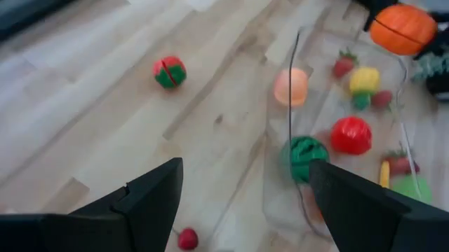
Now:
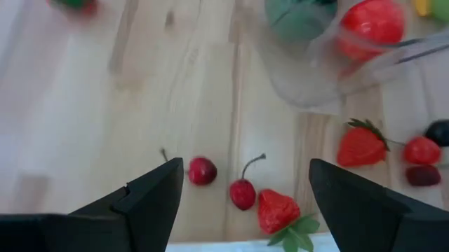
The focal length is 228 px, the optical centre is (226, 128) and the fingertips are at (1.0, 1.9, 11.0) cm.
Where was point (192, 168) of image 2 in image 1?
[181, 236]
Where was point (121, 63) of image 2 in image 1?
[173, 134]
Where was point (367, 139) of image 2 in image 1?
out of view
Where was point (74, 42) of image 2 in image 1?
[149, 107]
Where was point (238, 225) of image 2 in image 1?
out of view
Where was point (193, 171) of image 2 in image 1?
[182, 238]
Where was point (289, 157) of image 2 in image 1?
out of view
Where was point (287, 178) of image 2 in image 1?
out of view
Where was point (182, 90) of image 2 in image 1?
[203, 173]
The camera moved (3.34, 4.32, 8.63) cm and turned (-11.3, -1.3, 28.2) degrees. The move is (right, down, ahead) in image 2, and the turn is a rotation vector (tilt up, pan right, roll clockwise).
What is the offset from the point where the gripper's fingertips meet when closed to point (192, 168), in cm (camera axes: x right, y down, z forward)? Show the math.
In image 1: (181, 236)
Lens distortion: small
Without the rotation = (181, 236) rotated by (11.3, 1.3, -28.2) degrees = (231, 193)
Parallax in x = 231 - 192 = 39 px
Pixels from centre = 231 - 226 = 5 px
Depth = (focal length · move right - pixels from centre · move ahead) / parallax = (228 · 3.34 - 5 · 8.63) / 39 = (761.52 - 43.15) / 39 = 718.37 / 39 = 18.4 cm
Right of the camera = (x - centre x) · depth / focal length = (192 - 226) · 18.4 / 228 = -2.7 cm
Down from the camera = (y - centre y) · depth / focal length = (168 - 128) · 18.4 / 228 = 3.2 cm
Offset = (right, down, depth) - fingertips = (-2.7, 3.2, 18.4) - (1.0, 1.9, 11.0) = (-3.7, 1.3, 7.4) cm
Would closing now pinch that exact spot? no
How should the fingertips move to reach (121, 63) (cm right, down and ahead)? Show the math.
In image 1: (173, 134)
Lens distortion: small
Without the rotation = (173, 134) rotated by (11.3, 1.3, -28.2) degrees = (176, 114)
Parallax in x = 176 - 121 = 55 px
Pixels from centre = 176 - 226 = -50 px
Depth = (focal length · move right - pixels from centre · move ahead) / parallax = (228 · 3.34 - (-50) · 8.63) / 55 = (761.52 - (-431.5)) / 55 = 1193.02 / 55 = 21.7 cm
Right of the camera = (x - centre x) · depth / focal length = (121 - 226) · 21.7 / 228 = -10.0 cm
Down from the camera = (y - centre y) · depth / focal length = (63 - 128) · 21.7 / 228 = -6.2 cm
Offset = (right, down, depth) - fingertips = (-10.0, -6.2, 21.7) - (1.0, 1.9, 11.0) = (-11.0, -8.1, 10.7) cm
Would closing now pinch that exact spot? no
